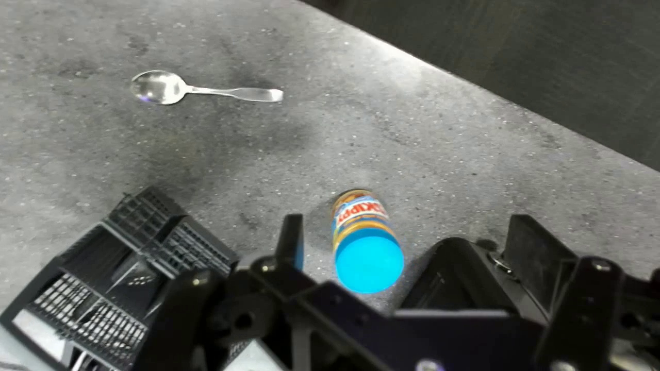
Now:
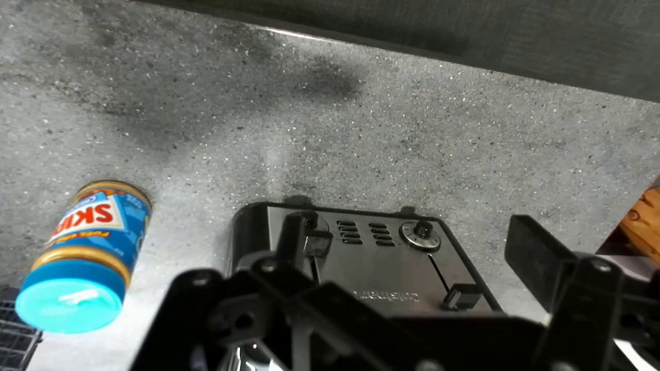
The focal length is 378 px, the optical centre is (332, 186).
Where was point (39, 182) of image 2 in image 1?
[320, 179]
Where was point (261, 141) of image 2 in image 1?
[482, 188]
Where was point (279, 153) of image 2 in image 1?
[491, 201]
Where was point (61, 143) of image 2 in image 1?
[352, 154]
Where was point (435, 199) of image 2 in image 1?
hidden
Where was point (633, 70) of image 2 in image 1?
out of view
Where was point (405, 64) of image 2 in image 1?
[606, 155]
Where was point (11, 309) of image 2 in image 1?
hidden
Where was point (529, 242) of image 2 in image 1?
on the gripper
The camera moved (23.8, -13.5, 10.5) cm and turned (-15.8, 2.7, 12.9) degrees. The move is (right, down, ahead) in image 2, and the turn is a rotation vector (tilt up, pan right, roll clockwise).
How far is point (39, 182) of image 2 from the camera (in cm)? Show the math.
Same point in image 1: (320, 179)
Lens distortion: small
With the camera's turn undone = (320, 179) rotated by (15.8, -2.7, -12.9) degrees = (288, 77)
Parallax in x = 288 - 39 = 249 px
Pixels from centre = 288 - 332 = -44 px
Depth = (focal length * move right - pixels from centre * move ahead) / parallax = (378 * 23.8 - (-44) * 10.5) / 249 = (8996.4 - (-462)) / 249 = 9458.4 / 249 = 38.0 cm
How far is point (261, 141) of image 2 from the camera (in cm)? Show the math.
Same point in image 1: (482, 188)
Lens distortion: small
With the camera's turn undone = (482, 188) rotated by (15.8, -2.7, -12.9) degrees = (453, 50)
Parallax in x = 453 - 261 = 192 px
Pixels from centre = 453 - 332 = 121 px
Depth = (focal length * move right - pixels from centre * move ahead) / parallax = (378 * 23.8 - 121 * 10.5) / 192 = (8996.4 - 1270.5) / 192 = 7725.9 / 192 = 40.2 cm
